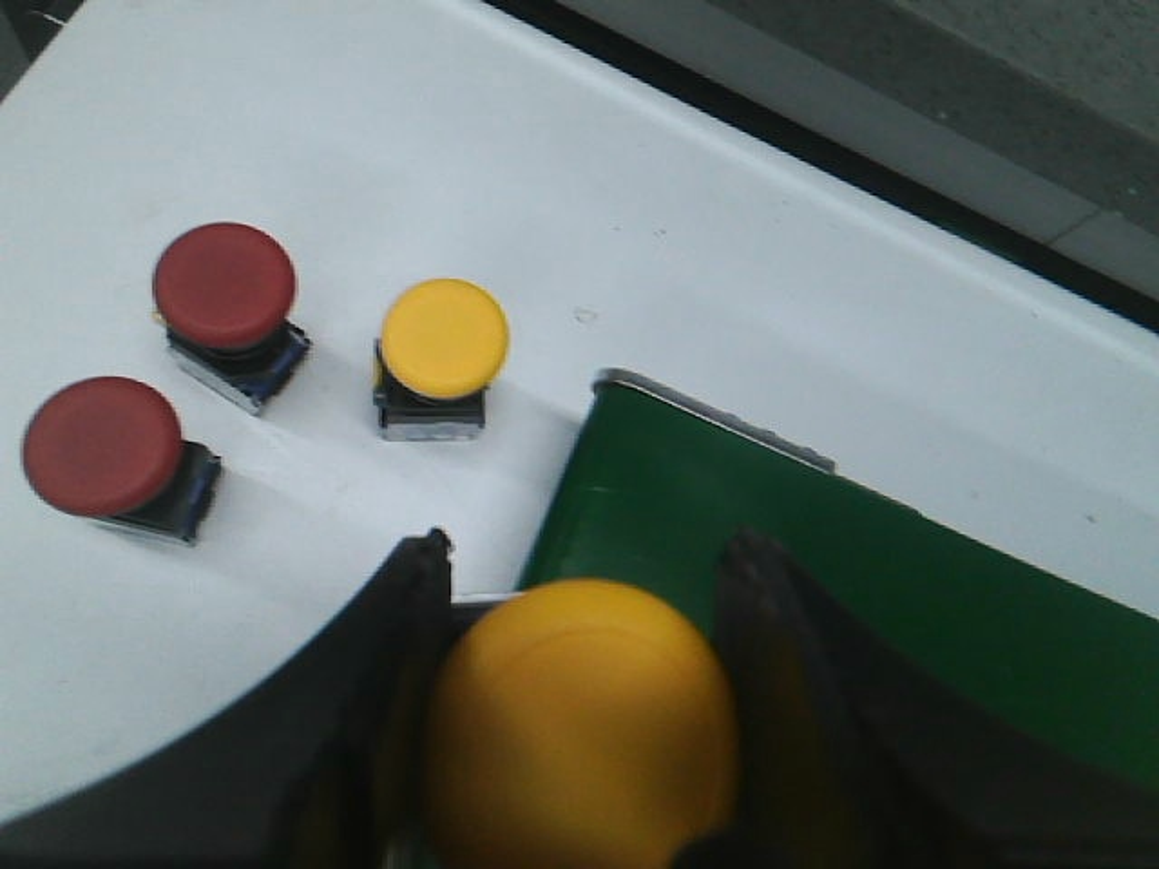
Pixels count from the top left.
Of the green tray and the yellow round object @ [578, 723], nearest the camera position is the yellow round object.
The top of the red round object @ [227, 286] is 2.9 inches above the table.
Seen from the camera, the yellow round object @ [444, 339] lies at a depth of 10.4 inches.
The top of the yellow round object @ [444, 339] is 2.9 inches above the table.
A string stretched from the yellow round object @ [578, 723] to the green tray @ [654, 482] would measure 6.8 inches.
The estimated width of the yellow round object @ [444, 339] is 1.5 inches.
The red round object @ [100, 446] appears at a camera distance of 9.3 inches.
